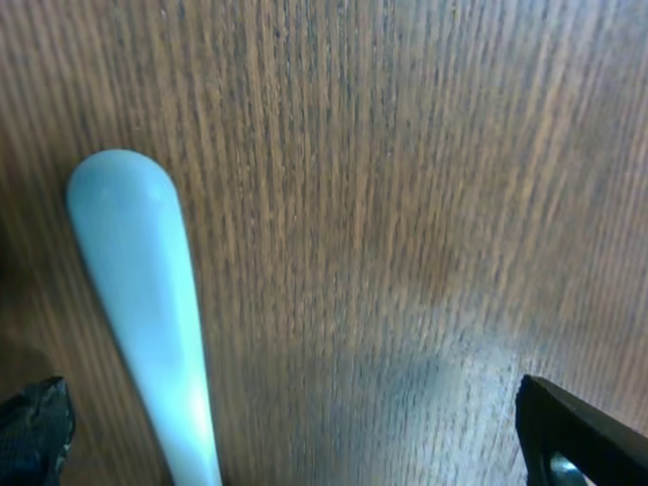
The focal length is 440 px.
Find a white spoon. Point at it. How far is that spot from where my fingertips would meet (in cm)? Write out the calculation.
Where the fingertips would meet: pixel (282, 402), depth ≈ 9.5 cm
White spoon: pixel (120, 196), depth ≈ 8.5 cm
Ahead = object depth - fingertip depth = 8.5 - 9.5 = -1.0 cm
Right of the fingertips ≈ -3.1 cm
Down from the fingertips ≈ -4.4 cm
Total distance = √(ahead² + right² + down²) = √((-1.0)² + (-3.1)² + (-4.4)²) = 5.5 cm
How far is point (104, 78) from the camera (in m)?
0.08
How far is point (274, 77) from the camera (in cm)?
8.5
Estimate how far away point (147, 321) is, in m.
0.10
